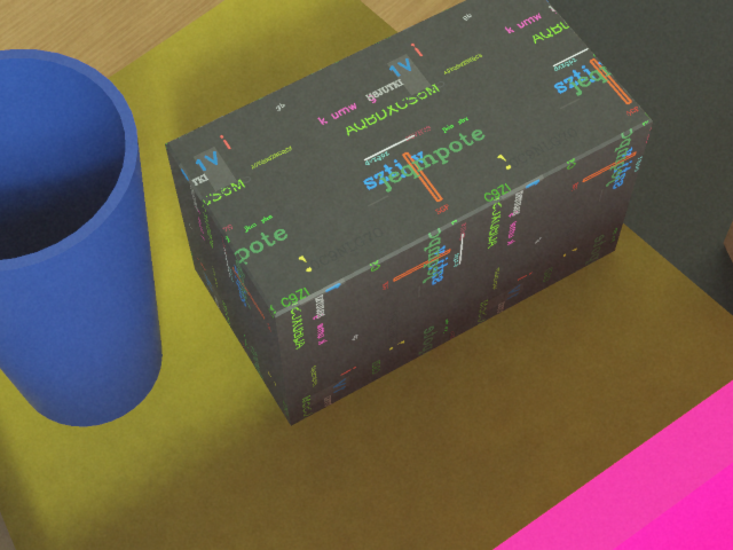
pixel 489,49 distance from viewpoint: 39 cm
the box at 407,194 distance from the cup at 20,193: 11 cm
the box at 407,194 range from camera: 36 cm
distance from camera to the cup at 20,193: 38 cm
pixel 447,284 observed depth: 39 cm
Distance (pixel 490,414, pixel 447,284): 5 cm
